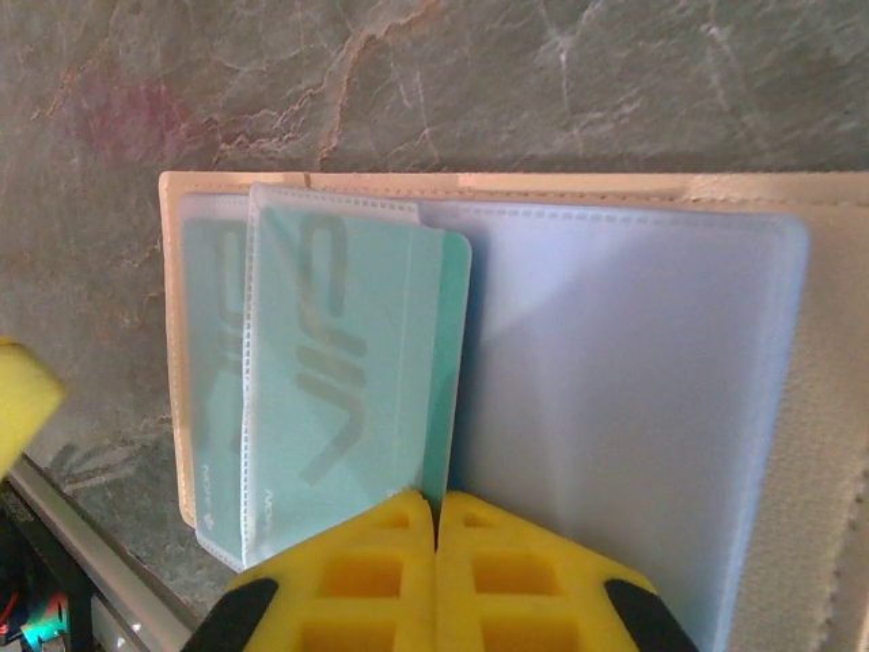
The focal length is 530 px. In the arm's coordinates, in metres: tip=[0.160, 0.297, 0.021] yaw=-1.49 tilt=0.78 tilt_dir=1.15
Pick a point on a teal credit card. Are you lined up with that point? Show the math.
Teal credit card: pixel (215, 218)
Where the gripper would land if lowered straight down: (466, 507)
Error right in the image ≈ -0.065 m
Error up in the image ≈ 0.055 m
Image right, in the arm's axes = (cos(yaw), sin(yaw)) = (cos(-1.49), sin(-1.49)) = (0.081, -0.997)
Image up, in the arm's axes = (-sin(yaw), cos(yaw)) = (0.997, 0.081)
Move = error right × image right + error up × image up = -0.065 × (0.081, -0.997) + 0.055 × (0.997, 0.081) = (0.050, 0.069) m
Target = tip + move = (0.160, 0.297) + (0.050, 0.069) = (0.210, 0.366) m
Distance to move = √(0.050² + 0.069²) = 0.085 m
Lined up (within 0.02 m)? 0.085 ≥ 0.02, so no
